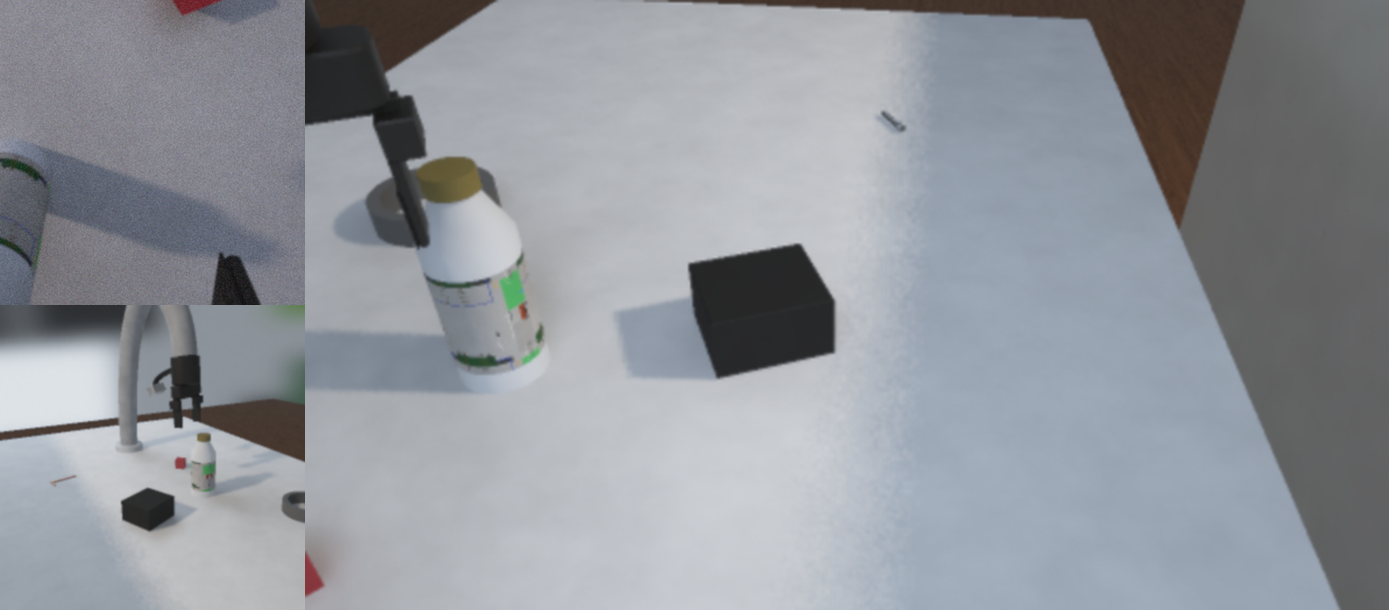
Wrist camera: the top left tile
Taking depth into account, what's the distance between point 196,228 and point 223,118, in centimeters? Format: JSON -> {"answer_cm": 9.9}
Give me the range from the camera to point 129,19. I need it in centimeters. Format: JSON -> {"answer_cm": 19.9}
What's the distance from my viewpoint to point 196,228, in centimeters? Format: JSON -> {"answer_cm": 30.3}
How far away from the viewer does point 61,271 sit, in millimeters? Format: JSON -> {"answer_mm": 318}
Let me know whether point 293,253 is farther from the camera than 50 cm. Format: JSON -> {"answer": false}
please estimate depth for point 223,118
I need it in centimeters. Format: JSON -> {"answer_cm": 24.5}
